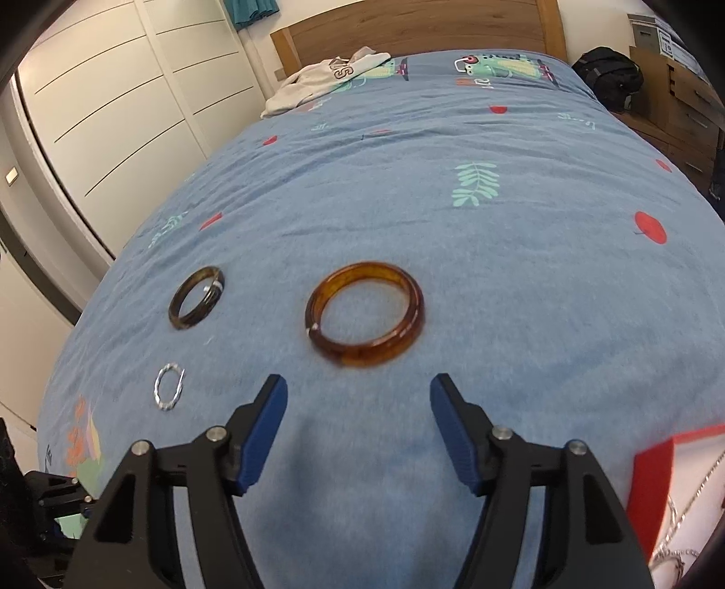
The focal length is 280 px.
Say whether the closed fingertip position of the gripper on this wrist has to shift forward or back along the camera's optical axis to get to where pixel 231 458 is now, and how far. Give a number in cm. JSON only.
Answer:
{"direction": "back", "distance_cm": 6.3}

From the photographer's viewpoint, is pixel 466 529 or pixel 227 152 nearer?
pixel 466 529

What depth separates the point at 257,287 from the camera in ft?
0.74

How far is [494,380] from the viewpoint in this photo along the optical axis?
128 mm

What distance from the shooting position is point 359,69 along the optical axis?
821 mm

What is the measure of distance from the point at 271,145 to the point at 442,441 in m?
0.65

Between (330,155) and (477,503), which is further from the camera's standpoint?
(330,155)

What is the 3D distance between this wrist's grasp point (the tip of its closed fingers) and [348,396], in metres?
0.02

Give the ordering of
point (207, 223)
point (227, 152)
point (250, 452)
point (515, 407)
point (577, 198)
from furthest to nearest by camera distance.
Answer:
point (227, 152) → point (207, 223) → point (577, 198) → point (515, 407) → point (250, 452)

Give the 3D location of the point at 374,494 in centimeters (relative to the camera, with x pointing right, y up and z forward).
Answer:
(0.7, -8.9, 10.8)

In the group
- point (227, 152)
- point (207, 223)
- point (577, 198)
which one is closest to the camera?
point (577, 198)

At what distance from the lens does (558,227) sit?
180 mm

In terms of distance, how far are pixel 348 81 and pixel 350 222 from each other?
3.347 ft

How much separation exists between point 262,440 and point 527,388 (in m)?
0.12

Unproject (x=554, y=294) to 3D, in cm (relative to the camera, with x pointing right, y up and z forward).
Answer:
(12.6, 0.7, 14.6)

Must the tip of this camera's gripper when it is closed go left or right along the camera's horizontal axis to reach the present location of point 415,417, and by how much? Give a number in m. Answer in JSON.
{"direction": "right", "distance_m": 0.027}

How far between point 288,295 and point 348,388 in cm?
9.2

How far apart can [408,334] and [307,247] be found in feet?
0.43

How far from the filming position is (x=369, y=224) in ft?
0.78

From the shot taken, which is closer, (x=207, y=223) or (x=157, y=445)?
(x=157, y=445)

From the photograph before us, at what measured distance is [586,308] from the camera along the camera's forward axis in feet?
0.44

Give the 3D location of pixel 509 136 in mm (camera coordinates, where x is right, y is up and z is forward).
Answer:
(219, 244, 303)

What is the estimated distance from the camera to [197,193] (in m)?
0.51

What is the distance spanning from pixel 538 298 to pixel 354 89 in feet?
3.45

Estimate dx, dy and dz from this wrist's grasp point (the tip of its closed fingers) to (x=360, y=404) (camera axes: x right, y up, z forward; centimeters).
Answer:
(0.0, -1.6, 1.1)

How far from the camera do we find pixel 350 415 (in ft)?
0.45

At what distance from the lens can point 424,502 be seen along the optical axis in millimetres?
100
